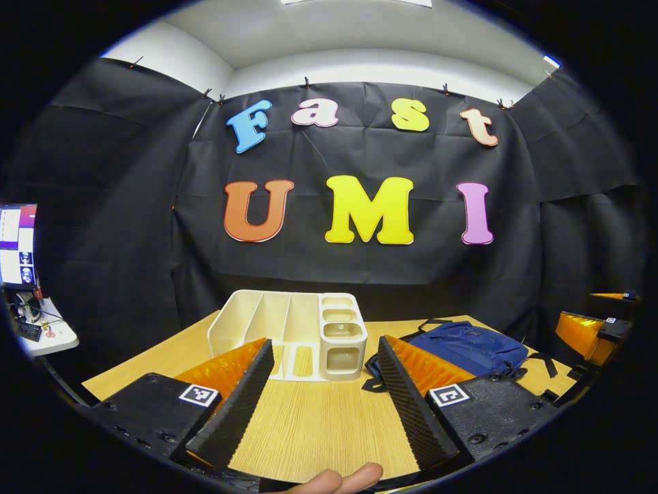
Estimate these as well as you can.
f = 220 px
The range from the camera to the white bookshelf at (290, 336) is 593 mm.
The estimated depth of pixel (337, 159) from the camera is 829 mm.
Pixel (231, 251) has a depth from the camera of 830 mm.
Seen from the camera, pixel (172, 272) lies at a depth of 799 mm.
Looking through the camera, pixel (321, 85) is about 837 mm away.
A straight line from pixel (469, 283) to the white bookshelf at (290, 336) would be 741 mm long.
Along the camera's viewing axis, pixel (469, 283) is 776 mm out.
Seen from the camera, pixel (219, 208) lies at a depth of 839 mm.
